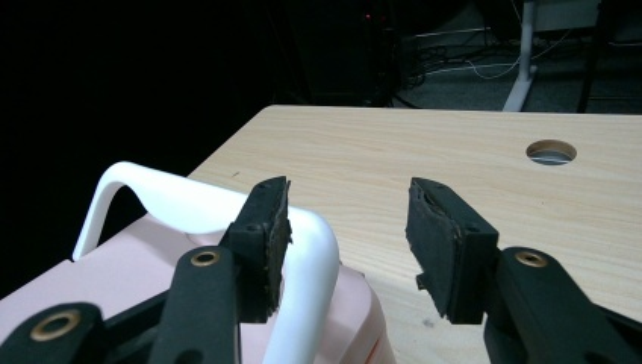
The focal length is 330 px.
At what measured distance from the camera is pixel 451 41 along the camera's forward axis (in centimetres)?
212.9

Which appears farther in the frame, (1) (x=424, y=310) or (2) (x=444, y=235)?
(1) (x=424, y=310)

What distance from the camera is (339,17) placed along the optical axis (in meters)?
1.521

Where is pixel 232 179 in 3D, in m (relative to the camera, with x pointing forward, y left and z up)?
(0.560, 0.149, 0.003)

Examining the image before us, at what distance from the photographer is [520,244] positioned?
0.315m

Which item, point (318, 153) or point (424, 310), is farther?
point (318, 153)

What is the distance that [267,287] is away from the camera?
7.5cm

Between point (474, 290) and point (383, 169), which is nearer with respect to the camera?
point (474, 290)

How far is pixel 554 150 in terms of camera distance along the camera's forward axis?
40.3 centimetres

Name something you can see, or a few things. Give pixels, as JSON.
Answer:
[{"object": "handle", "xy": [303, 228]}]

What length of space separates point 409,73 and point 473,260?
2.024 meters

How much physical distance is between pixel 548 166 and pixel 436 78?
166.4 centimetres

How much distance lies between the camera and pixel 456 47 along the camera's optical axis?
2091mm

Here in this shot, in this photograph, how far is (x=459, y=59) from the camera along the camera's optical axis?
1.959 meters

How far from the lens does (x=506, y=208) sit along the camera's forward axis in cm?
35.1

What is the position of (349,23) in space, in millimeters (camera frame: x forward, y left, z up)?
(1533, -134, 738)

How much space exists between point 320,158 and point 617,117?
0.386 m

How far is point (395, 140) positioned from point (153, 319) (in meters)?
0.470
